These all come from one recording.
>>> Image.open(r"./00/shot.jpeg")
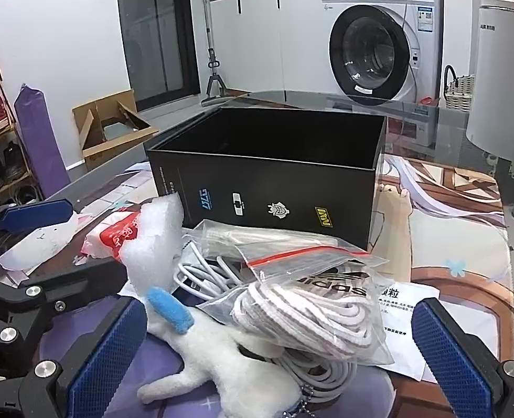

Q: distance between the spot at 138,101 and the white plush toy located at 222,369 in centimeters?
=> 244.4 cm
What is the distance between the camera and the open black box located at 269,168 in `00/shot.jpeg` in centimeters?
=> 21.8 cm
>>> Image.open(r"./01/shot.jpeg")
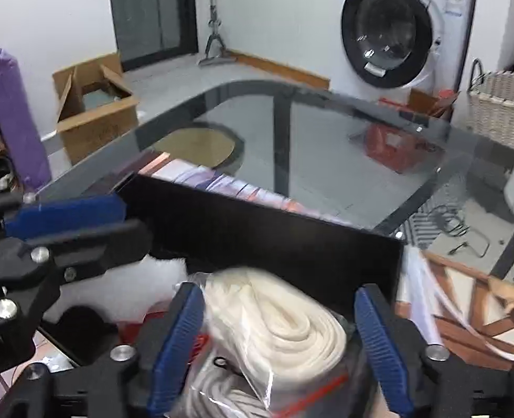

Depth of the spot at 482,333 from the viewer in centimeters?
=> 17.3 cm
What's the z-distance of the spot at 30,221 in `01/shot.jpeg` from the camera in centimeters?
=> 11.7 cm
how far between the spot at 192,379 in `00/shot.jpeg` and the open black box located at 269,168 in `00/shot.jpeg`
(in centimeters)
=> 14.2 cm
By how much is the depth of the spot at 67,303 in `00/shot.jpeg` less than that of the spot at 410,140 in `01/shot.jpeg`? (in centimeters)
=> 27.3 cm
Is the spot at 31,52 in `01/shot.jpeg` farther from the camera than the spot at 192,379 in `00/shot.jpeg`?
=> yep
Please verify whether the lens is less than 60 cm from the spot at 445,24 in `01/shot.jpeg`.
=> nope
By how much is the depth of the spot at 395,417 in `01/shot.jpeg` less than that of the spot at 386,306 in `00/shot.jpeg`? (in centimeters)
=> 3.8 cm
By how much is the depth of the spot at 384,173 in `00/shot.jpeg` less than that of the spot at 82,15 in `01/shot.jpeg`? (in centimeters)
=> 76.6 cm
